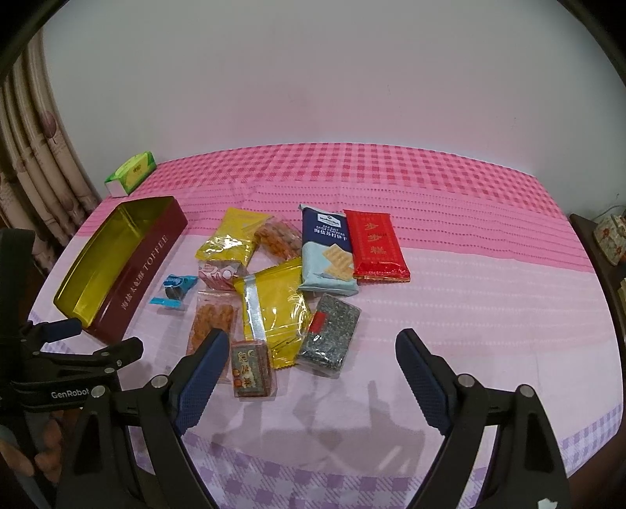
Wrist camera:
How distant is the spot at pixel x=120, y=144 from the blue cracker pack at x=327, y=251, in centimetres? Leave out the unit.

78.0

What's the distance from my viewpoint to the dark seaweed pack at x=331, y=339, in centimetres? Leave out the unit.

17.7

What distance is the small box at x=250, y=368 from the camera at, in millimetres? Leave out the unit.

169

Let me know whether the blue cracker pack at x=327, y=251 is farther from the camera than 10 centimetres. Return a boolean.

true

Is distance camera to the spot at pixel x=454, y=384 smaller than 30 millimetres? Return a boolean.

false

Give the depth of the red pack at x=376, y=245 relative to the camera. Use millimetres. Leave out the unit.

252

